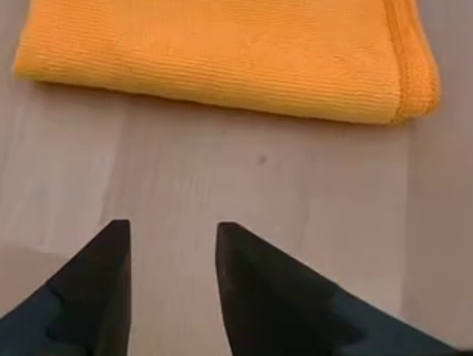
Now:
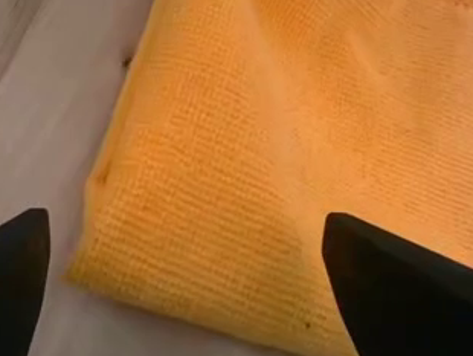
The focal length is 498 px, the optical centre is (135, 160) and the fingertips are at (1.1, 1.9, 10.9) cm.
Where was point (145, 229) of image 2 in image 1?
[45, 40]
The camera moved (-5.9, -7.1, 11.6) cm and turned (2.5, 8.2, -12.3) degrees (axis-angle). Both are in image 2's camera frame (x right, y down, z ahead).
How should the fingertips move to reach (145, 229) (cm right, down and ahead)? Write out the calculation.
Match in image 1: (45, 40)
Lens distortion: small
Without the rotation = (45, 40) rotated by (-2.5, -8.2, 12.3) degrees = (-3, 35)
Parallax in y = 35 - 229 = -194 px
Pixels from centre = 35 - 160 = -125 px
Depth = (focal length * move down - pixels from centre * move ahead) / parallax = (498 * (-7.1) - (-125) * 11.6) / (-194) = (-3535.8 - (-1450)) / (-194) = -2085.8 / (-194) = 10.8 cm
Right of the camera = (x - centre x) * depth / focal length = (145 - 135) * 10.8 / 498 = 0.2 cm
Down from the camera = (y - centre y) * depth / focal length = (229 - 160) * 10.8 / 498 = 1.5 cm
Offset = (right, down, depth) - fingertips = (0.2, 1.5, 10.8) - (1.1, 1.9, 10.9) = (-0.9, -0.4, -0.1) cm
Would the fingertips close on that exact spot? yes
